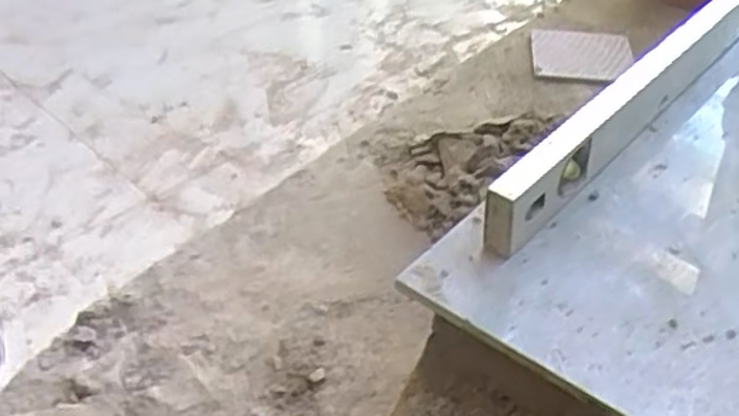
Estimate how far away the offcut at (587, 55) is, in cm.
113.9
